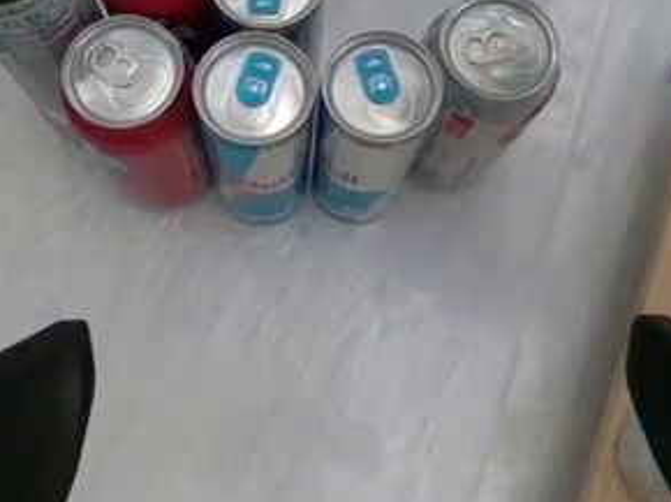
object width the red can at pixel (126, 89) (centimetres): 5.4
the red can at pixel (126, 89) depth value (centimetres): 33.0
